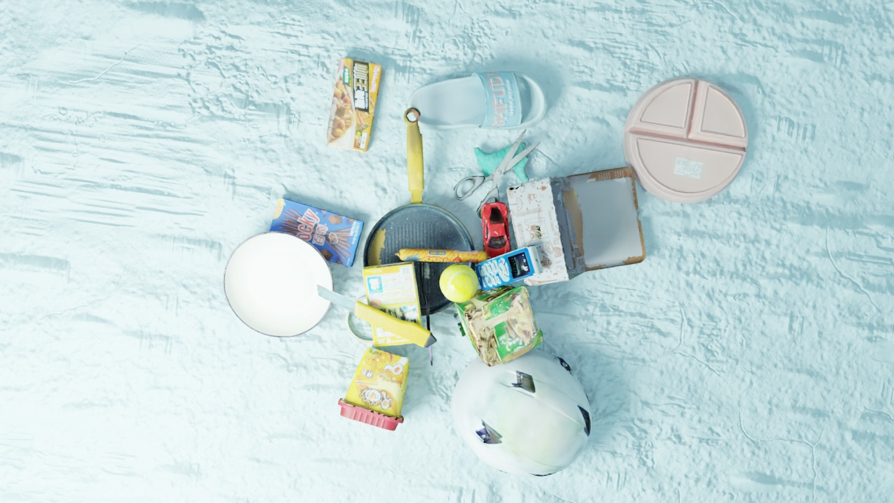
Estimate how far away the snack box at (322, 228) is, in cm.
113.7
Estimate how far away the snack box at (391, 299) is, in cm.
110.2
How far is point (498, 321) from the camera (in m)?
1.047
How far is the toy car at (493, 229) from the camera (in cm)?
112.9
